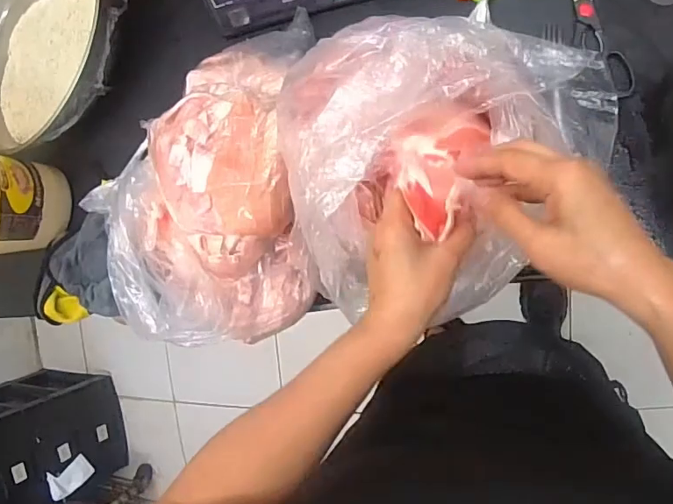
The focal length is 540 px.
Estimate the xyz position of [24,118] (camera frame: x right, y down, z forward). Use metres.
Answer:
(-0.549, -0.234, 0.803)

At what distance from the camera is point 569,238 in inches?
10.69

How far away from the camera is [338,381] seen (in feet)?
1.20

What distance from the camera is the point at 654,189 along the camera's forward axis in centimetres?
55.1

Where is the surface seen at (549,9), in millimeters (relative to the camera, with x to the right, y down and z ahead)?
(244, -297, 562)

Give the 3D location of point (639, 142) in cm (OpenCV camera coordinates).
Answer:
(34.8, -13.4, 54.7)

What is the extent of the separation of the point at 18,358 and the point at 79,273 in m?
1.44

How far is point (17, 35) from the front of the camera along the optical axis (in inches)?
31.66

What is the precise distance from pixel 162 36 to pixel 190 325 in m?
0.45

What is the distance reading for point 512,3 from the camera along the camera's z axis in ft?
1.89

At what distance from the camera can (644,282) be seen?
262 millimetres

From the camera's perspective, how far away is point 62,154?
0.79 metres

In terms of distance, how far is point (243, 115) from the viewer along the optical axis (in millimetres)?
556

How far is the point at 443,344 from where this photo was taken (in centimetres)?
43.9
